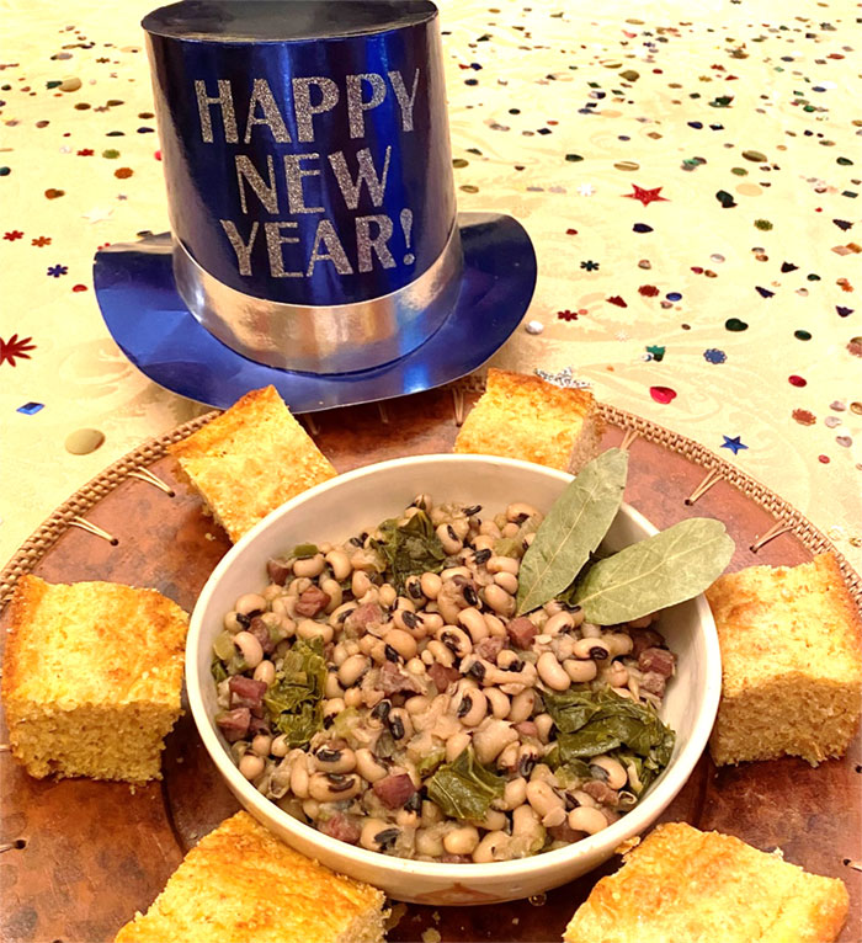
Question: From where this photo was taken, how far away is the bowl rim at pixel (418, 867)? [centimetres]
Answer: About 42.0 cm from the camera.

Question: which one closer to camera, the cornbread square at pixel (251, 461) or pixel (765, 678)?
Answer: Pixel (765, 678) is closer.

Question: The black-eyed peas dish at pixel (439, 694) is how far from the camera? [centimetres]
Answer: The black-eyed peas dish at pixel (439, 694) sits about 48.3 cm away.

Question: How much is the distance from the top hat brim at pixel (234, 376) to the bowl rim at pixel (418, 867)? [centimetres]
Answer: ~27.9 cm

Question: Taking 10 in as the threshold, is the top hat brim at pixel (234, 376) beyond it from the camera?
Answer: Yes

